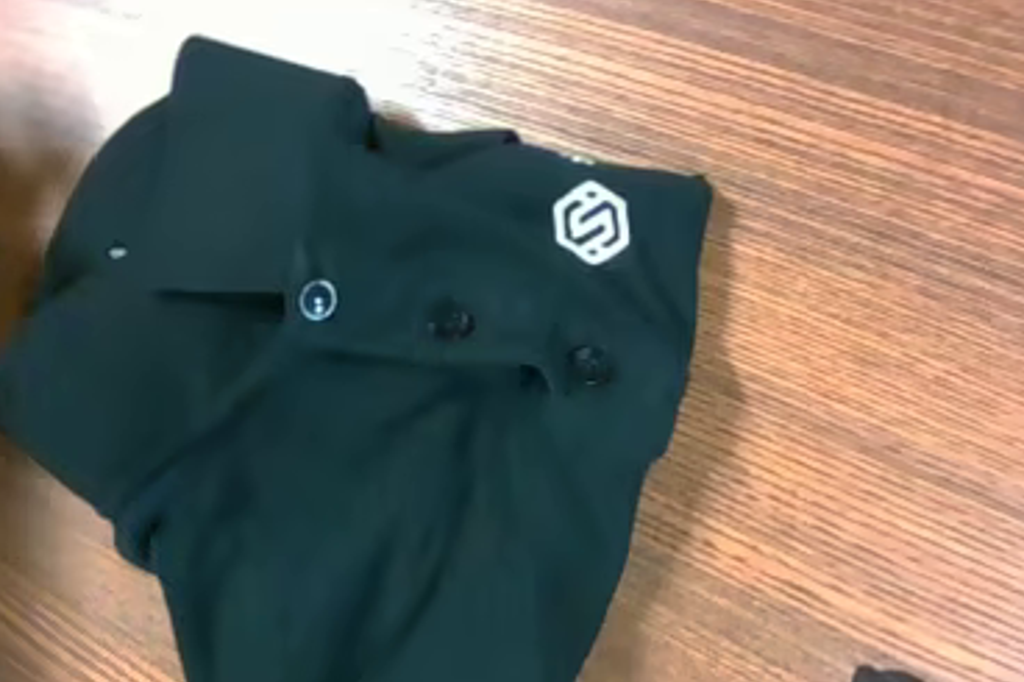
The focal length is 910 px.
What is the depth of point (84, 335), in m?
0.297
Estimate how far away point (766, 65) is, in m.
0.281
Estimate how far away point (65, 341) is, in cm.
29.8
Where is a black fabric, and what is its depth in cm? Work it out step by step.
Location: (360, 469)
Endpoints: (20, 333), (633, 507)
Size in pixels = √((633 − 20)² + (507 − 333)²) = 637 px
Actual size ≈ 21.0 cm
Distance = focal length × actual size ÷ size in pixels = 910 × 21.0 ÷ 637 = 30.0 cm
